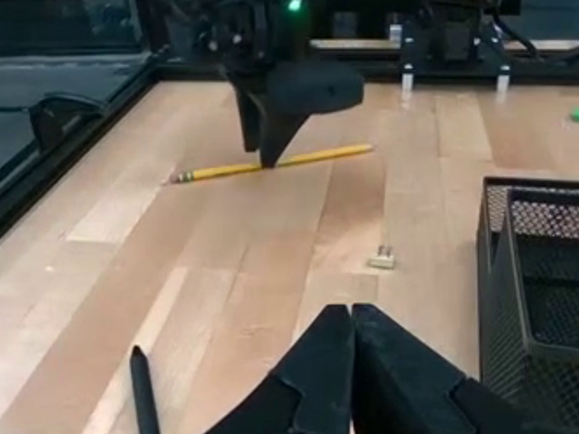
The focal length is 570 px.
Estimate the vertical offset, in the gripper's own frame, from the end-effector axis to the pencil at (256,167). down 6.6 cm
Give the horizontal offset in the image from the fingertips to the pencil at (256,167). left 4.9 cm
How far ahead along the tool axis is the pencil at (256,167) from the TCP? 40.7 cm
